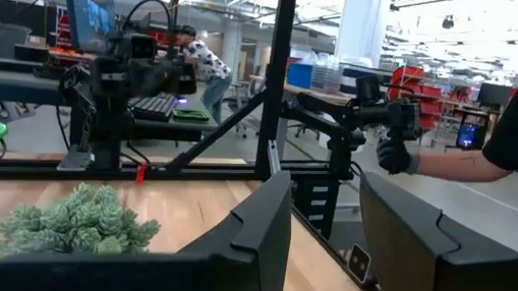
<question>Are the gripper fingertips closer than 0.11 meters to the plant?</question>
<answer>no</answer>
